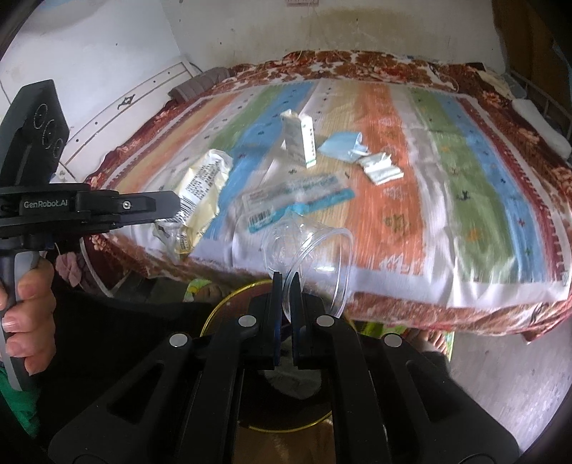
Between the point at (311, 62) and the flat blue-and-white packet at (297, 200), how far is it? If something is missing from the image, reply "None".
109.3 centimeters

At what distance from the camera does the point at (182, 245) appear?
13.9 centimeters

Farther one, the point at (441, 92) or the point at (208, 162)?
the point at (441, 92)

